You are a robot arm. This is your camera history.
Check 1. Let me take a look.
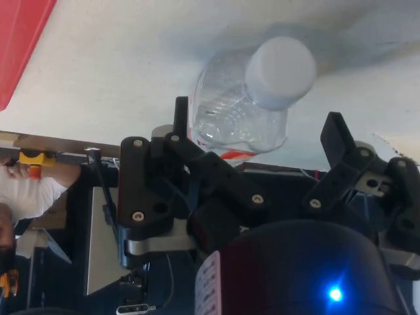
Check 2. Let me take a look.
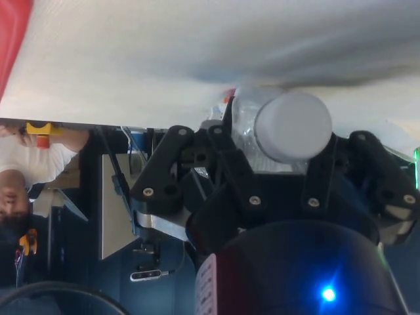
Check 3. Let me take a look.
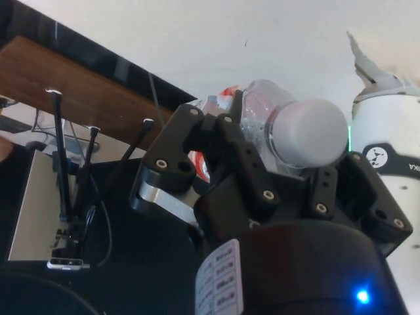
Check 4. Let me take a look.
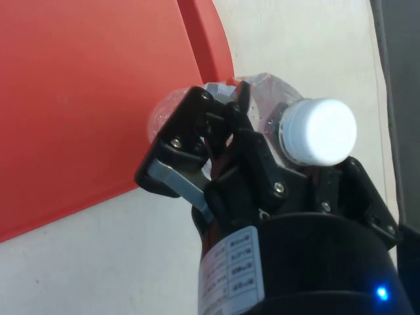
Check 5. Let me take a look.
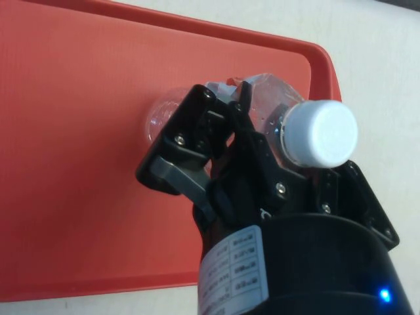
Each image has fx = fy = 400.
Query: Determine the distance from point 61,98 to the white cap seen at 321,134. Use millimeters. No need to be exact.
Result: 246 mm
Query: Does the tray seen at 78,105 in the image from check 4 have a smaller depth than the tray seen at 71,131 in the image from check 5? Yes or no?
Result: No
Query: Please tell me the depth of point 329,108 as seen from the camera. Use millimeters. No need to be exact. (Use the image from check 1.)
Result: 356 mm
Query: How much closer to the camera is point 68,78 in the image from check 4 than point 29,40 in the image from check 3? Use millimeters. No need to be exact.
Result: 380 mm
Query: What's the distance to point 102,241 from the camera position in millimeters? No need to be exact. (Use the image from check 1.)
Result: 1430 mm
